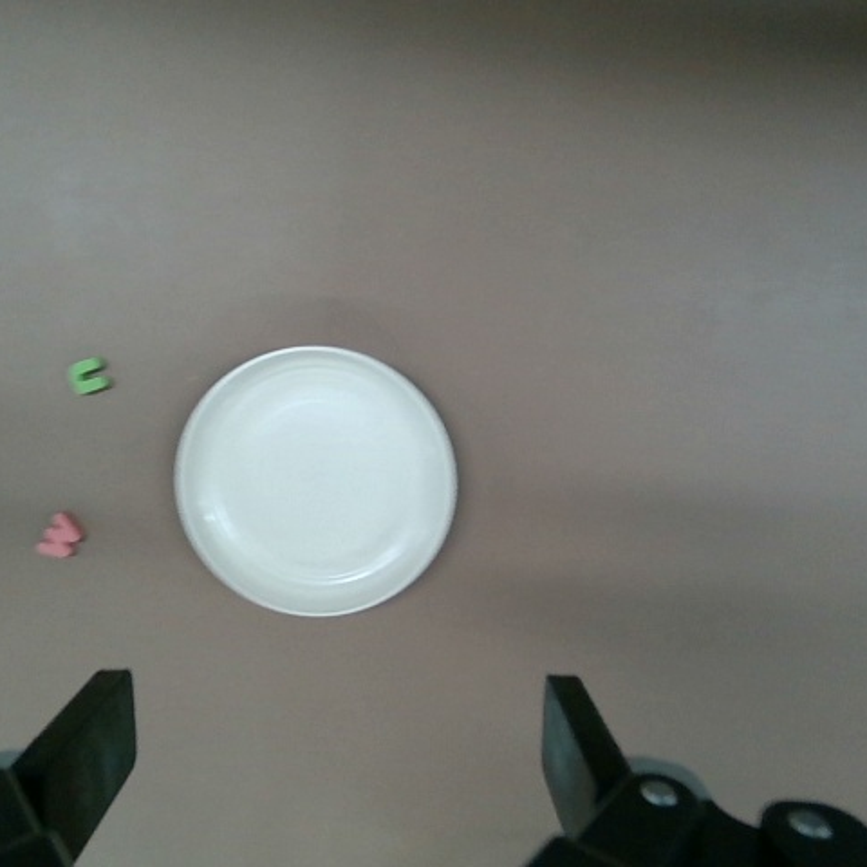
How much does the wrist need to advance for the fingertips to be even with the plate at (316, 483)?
359 millimeters
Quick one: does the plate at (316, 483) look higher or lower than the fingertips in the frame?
higher
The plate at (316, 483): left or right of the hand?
left
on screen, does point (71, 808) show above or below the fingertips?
below
